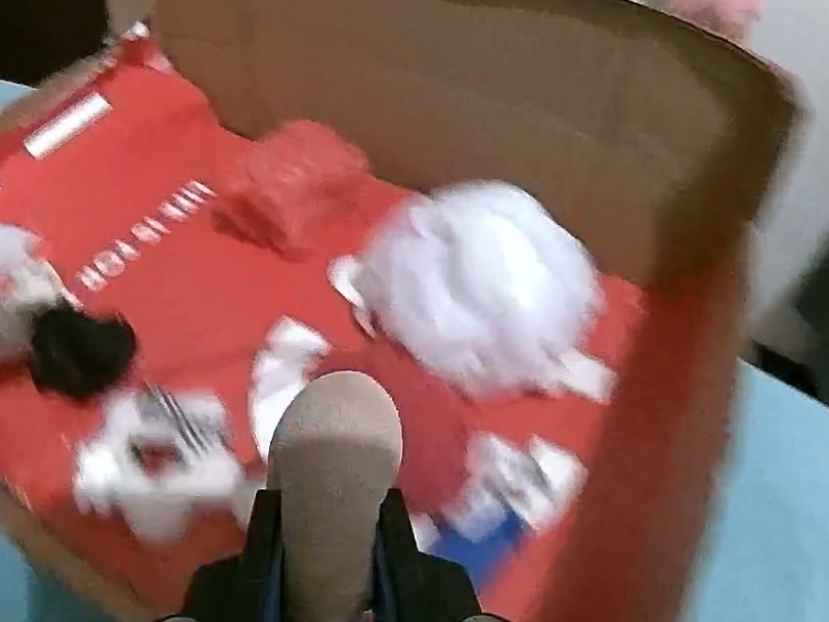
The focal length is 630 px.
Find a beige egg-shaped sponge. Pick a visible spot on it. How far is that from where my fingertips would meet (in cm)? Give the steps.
Where the fingertips would meet: at (326, 523), depth ≈ 12.9 cm
Beige egg-shaped sponge: at (338, 454), depth ≈ 10.9 cm
Forward = object depth - fingertip depth = 10.9 - 12.9 = -2.0 cm
Right of the fingertips ≈ 0.2 cm
Down from the fingertips ≈ -1.8 cm
Distance = sqrt(forward^2 + right^2 + down^2) = sqrt((-2.0)^2 + 0.2^2 + (-1.8)^2) = 2.7 cm
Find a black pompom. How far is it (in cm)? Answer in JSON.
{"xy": [82, 352], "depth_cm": 23.2}
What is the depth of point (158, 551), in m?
0.204
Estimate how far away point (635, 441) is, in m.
0.223
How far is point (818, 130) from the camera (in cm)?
78.9
